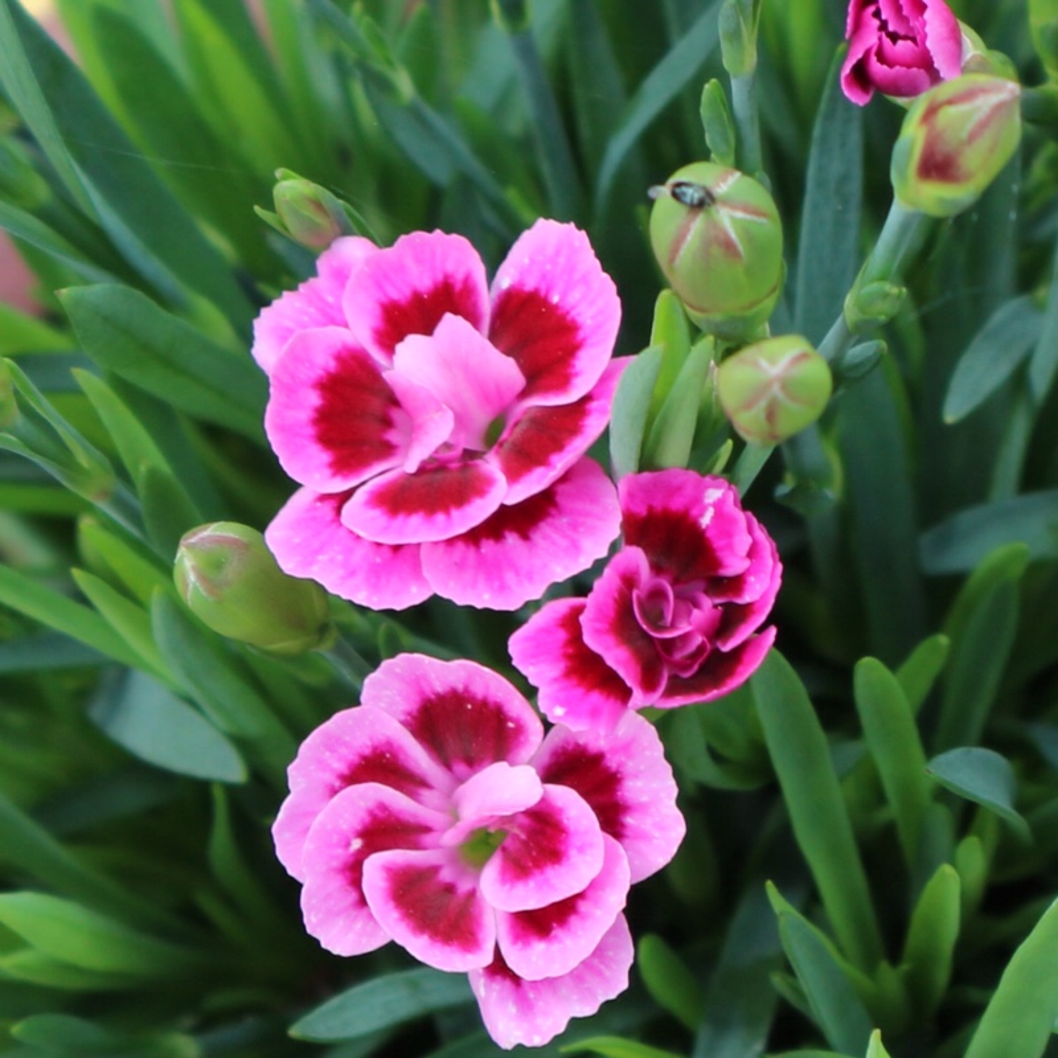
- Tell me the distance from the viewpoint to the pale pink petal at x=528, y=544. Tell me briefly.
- Maybe 19.1cm.
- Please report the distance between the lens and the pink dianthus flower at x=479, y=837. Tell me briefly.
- Close to 21.0cm.
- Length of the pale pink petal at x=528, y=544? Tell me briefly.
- Maybe 2.0cm.
